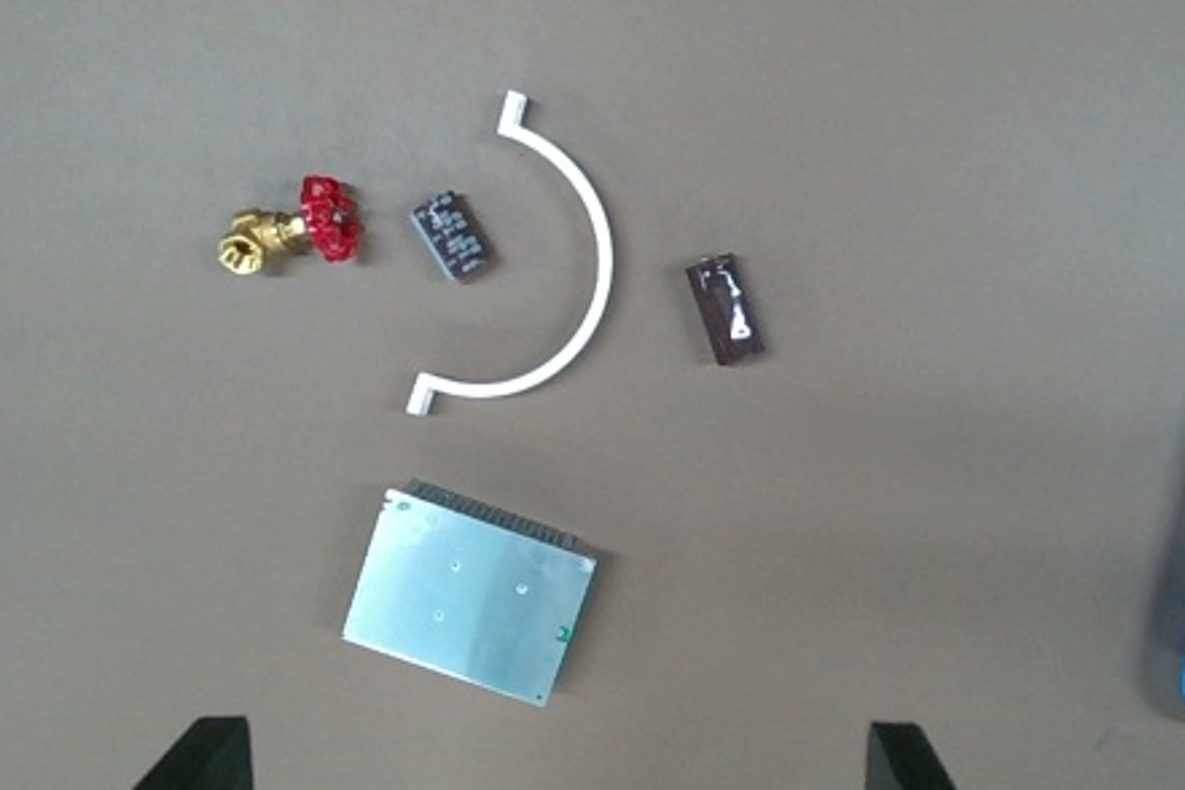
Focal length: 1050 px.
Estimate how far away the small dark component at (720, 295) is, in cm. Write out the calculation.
True span ~ 6.4 cm
Edges: (707, 256), (742, 361)
Apparent span = sqrt((742 - 707)**2 + (361 - 256)**2) = 111 px
Distance = focal length * true span / apparent span = 1050 * 6.4 / 111 = 60.5 cm
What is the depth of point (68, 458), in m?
0.651
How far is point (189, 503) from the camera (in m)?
0.653
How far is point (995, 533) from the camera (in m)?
0.643
